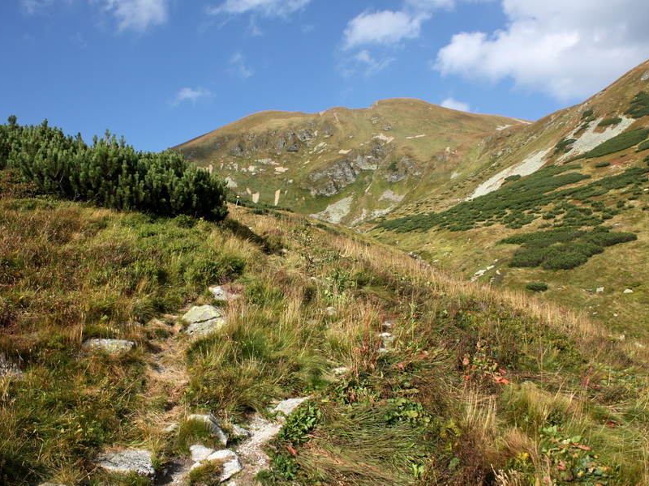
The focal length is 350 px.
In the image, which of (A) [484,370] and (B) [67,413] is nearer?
(B) [67,413]

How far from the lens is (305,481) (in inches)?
121

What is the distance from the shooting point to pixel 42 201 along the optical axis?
8.31 metres

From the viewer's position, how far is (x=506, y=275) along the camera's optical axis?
2747 centimetres

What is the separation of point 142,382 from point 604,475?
4.58m

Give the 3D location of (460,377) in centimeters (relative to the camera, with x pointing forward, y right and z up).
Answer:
(474, 183, -181)

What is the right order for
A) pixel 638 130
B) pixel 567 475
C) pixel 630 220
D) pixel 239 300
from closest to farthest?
pixel 567 475
pixel 239 300
pixel 630 220
pixel 638 130

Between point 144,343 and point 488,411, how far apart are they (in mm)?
4307

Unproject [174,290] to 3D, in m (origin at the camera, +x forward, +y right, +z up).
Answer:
(6.27, -2.75, -0.87)

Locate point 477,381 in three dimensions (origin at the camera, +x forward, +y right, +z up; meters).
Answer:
(4.68, 2.03, -1.84)

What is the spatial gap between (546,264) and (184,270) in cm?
2808

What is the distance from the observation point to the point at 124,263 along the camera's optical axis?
6.32 metres

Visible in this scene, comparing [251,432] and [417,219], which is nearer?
[251,432]

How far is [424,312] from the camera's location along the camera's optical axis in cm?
714

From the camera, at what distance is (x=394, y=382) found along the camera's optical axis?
14.6ft

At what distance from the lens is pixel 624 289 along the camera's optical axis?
21.4 meters

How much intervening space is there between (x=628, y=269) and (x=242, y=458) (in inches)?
1134

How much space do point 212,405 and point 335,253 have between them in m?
7.45

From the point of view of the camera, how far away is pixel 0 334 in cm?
382

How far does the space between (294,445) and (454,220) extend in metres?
50.7

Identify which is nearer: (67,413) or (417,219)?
(67,413)

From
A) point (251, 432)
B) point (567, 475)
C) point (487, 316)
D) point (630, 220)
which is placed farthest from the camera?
point (630, 220)

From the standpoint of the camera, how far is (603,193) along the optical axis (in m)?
37.2
